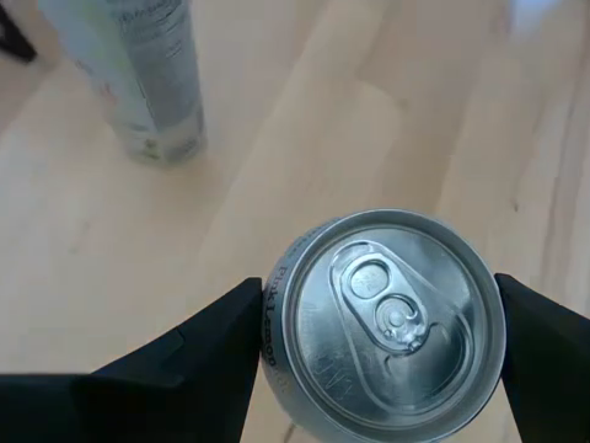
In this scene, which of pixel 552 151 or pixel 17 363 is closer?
pixel 17 363

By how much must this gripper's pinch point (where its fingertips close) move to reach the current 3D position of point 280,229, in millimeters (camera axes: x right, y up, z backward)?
(-28, 15, -167)

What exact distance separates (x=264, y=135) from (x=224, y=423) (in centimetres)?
23.9

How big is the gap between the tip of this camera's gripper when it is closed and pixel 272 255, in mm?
164

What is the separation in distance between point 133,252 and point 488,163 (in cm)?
27.6

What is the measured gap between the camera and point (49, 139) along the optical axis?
0.271 meters

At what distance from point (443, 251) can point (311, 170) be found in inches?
7.89

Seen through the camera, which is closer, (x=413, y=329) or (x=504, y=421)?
(x=413, y=329)

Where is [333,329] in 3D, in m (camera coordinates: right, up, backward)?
(0.009, -0.025, -0.093)

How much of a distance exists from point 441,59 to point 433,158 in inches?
3.85

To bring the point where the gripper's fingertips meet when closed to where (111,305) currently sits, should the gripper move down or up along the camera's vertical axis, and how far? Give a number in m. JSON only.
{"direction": "down", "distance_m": 0.030}

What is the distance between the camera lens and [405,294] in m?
0.095

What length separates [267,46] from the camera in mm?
317

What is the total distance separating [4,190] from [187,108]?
13.4cm

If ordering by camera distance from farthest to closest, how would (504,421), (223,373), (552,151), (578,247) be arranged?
1. (552,151)
2. (578,247)
3. (504,421)
4. (223,373)

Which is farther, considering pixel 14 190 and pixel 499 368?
pixel 14 190

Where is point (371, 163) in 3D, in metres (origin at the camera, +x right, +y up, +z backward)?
(0.059, 0.044, -0.300)

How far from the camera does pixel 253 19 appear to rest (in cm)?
32.2

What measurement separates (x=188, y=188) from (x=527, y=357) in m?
0.237

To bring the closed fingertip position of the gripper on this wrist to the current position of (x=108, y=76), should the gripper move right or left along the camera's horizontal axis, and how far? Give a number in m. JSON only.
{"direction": "left", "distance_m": 0.097}

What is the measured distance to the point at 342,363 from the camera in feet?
0.296

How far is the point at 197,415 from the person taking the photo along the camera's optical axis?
0.216ft

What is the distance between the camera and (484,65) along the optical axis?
345 mm

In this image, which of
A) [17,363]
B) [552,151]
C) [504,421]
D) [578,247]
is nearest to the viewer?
[17,363]

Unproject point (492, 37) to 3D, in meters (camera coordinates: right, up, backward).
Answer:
(0.184, 0.171, -0.356)

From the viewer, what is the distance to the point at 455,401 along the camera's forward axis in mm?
86

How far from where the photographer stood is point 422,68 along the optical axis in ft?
1.094
